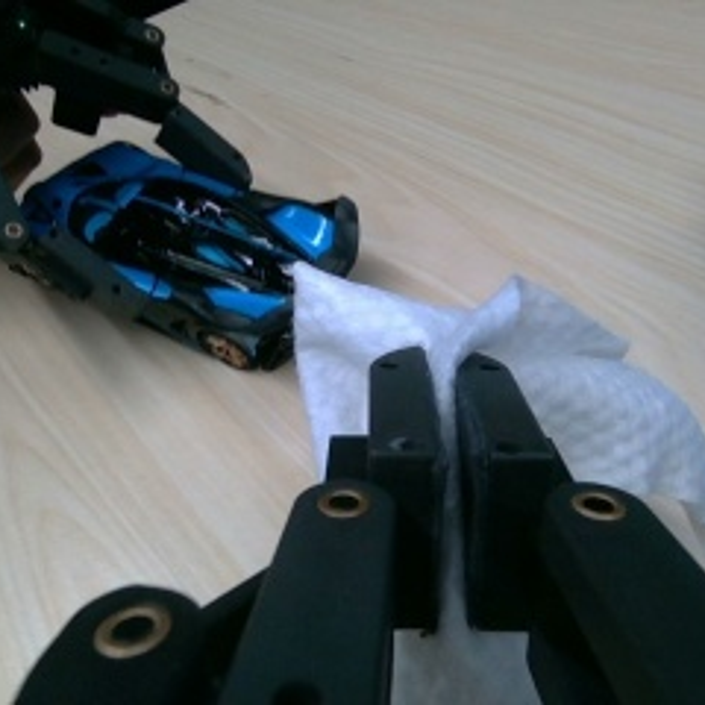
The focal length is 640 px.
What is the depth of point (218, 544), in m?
0.189
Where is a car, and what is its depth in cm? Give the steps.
Pixel: (204, 242)
Endpoints: (162, 334), (202, 177)
Size in pixels = sqrt((202 - 162)^2 + (334 - 177)^2) = 162 px
True size: about 6.4 cm
Distance from the camera = focal length * true size / size in pixels = 640 * 6.4 / 162 = 25.3 cm
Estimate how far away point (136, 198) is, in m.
0.245
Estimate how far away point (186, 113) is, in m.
0.246
